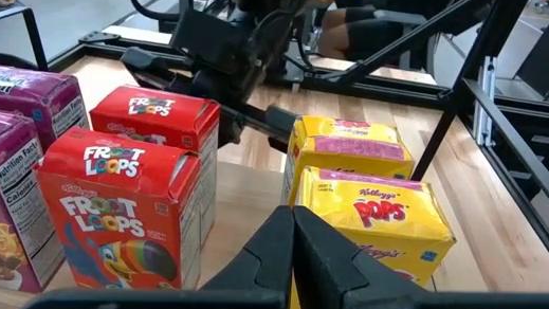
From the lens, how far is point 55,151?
0.172 metres

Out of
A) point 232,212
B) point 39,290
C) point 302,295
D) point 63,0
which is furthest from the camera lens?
point 63,0

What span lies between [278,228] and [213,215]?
0.734 ft

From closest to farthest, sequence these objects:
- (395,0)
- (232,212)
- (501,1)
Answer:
1. (232,212)
2. (501,1)
3. (395,0)

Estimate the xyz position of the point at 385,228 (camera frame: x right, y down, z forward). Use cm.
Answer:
(5.3, 3.5, 16.5)

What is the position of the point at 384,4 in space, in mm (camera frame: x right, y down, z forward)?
(583, -795, 1849)

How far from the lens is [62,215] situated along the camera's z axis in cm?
18.8

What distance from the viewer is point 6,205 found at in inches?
7.48

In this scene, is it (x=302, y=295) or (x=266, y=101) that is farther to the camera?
(x=266, y=101)

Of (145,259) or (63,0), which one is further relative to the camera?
(63,0)

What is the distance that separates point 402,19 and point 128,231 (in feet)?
6.265

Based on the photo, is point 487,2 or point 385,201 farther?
point 487,2

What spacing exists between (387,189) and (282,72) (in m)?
0.514

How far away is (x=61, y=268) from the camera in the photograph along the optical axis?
0.834 ft

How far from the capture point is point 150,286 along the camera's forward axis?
214 millimetres

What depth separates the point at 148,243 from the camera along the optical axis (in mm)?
190

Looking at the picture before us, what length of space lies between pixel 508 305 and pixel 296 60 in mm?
683

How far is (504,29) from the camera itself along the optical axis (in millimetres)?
562

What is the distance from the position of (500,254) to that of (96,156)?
1.383 ft

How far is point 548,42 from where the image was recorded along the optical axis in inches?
112.53

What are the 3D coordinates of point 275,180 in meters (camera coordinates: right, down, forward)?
(0.001, 0.028, 0.373)

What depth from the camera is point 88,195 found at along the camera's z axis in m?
0.176

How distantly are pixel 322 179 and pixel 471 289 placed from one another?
262 mm
